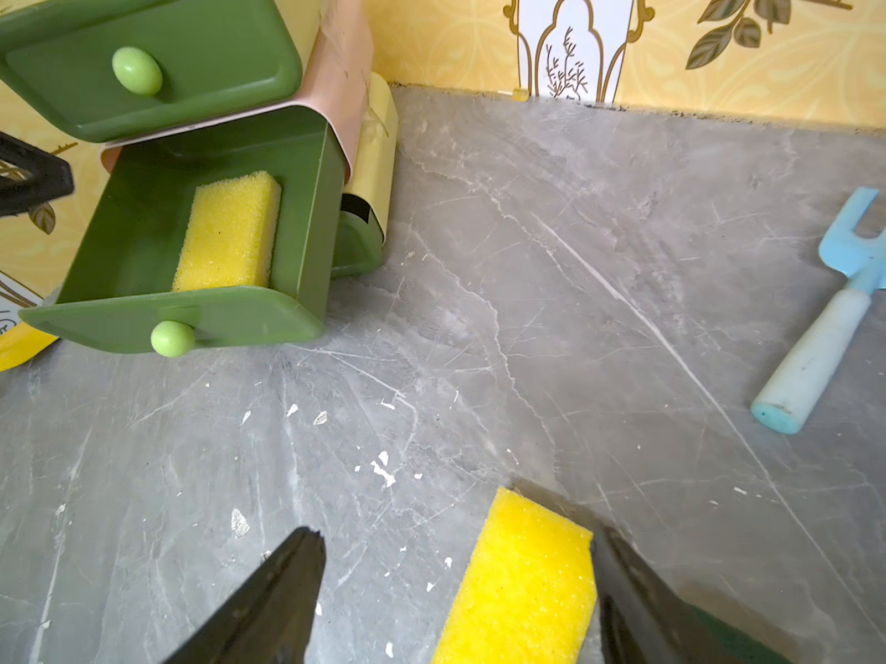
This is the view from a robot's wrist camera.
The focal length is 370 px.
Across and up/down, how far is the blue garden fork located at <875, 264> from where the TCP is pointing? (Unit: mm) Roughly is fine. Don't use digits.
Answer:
Right two hundred eighty-six millimetres, up sixteen millimetres
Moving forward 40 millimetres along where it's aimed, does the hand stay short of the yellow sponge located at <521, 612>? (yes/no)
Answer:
Yes
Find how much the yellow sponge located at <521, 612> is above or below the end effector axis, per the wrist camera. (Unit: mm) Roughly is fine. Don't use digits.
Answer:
Down one hundred thirty millimetres
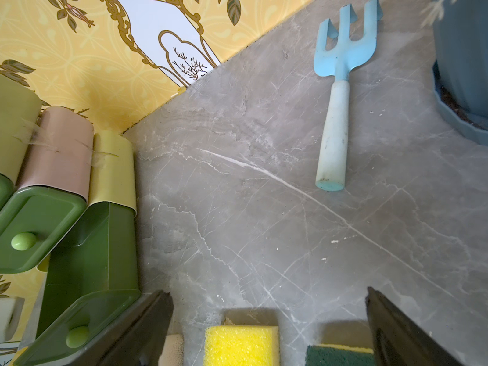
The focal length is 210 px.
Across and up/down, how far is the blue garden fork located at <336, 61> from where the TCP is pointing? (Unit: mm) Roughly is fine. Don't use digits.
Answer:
Right seventy-six millimetres, up ninety-nine millimetres
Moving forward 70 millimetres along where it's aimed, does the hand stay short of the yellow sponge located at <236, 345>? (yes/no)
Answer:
No
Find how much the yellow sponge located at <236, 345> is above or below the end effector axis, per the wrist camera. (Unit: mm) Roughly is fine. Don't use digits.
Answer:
Down one hundred twelve millimetres
